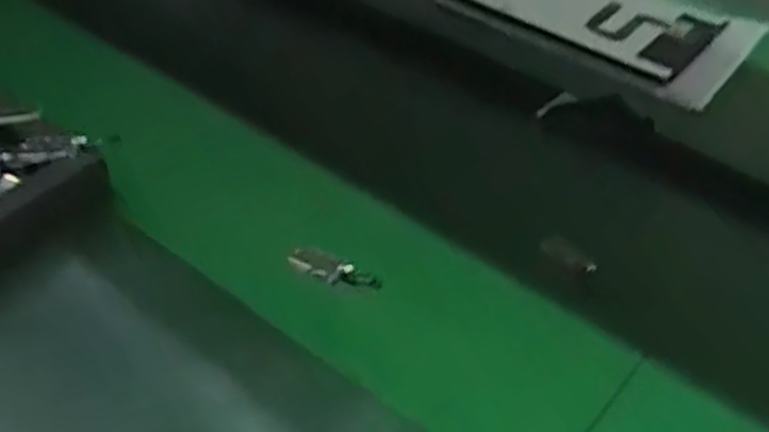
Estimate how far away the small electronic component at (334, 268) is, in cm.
50.7
